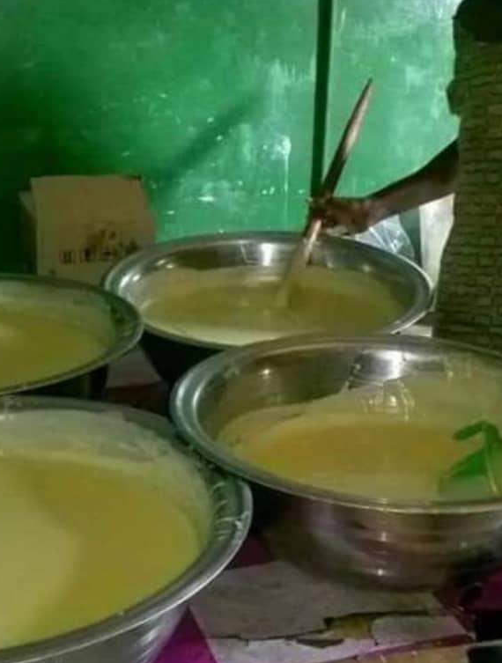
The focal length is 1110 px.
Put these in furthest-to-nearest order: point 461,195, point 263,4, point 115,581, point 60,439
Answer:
point 263,4
point 461,195
point 60,439
point 115,581

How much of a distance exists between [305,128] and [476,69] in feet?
2.78

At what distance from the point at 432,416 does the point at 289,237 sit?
63 centimetres

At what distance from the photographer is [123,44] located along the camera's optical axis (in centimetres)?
225

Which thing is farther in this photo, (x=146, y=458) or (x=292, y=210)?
(x=292, y=210)

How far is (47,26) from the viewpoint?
7.15ft

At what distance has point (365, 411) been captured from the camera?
1.48 metres

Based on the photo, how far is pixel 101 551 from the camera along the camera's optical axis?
114 cm

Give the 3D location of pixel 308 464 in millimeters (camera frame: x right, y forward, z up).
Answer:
(70, 1362, -162)

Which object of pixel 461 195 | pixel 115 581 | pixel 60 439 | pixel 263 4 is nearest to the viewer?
pixel 115 581

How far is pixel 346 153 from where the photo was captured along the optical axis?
1991mm

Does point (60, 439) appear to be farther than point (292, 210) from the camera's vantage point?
No

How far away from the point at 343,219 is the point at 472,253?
1.04ft

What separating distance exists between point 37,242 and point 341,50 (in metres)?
0.85

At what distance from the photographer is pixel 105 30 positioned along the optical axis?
7.32 ft

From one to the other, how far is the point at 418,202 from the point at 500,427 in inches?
26.6

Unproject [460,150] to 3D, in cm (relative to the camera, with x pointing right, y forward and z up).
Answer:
(33, 172, 28)

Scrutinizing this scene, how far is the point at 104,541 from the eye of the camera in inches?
45.7

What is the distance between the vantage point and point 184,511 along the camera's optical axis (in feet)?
3.85

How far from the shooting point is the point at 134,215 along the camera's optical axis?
208 centimetres

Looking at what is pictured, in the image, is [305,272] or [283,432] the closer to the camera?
[283,432]

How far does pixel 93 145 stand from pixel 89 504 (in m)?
1.22

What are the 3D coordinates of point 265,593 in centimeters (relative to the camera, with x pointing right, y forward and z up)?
(2, 126, -29)
